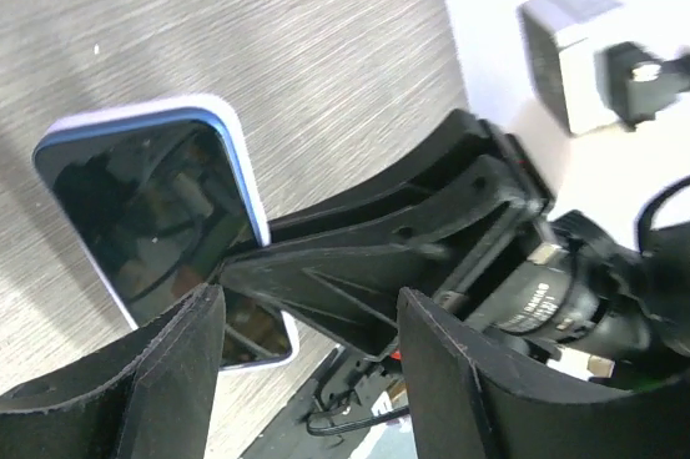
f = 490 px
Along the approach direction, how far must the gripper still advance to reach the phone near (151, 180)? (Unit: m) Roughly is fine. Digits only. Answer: 0.05
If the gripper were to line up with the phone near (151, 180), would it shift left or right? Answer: left
